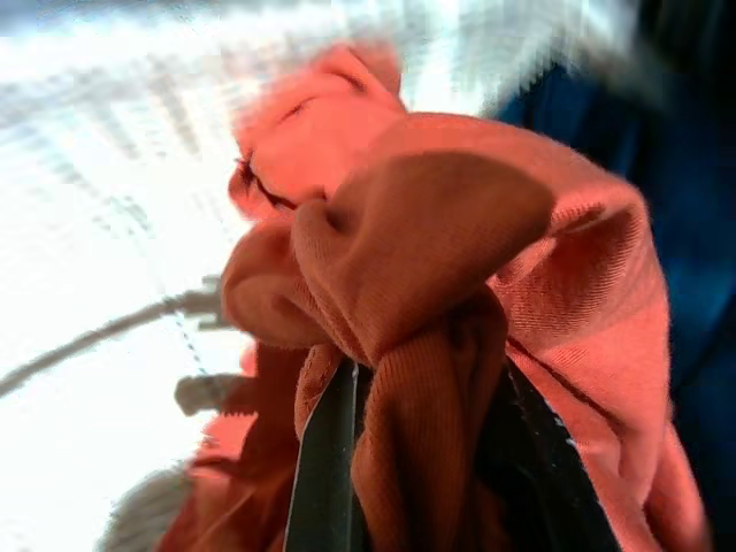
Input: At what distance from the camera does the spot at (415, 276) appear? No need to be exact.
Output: ~8cm
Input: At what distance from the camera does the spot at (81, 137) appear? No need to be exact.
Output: ~15cm
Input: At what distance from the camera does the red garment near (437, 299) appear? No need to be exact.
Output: ~8cm
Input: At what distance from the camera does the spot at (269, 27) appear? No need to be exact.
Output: ~16cm
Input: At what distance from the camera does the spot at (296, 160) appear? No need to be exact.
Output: ~15cm
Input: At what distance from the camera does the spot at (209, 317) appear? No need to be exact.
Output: ~18cm
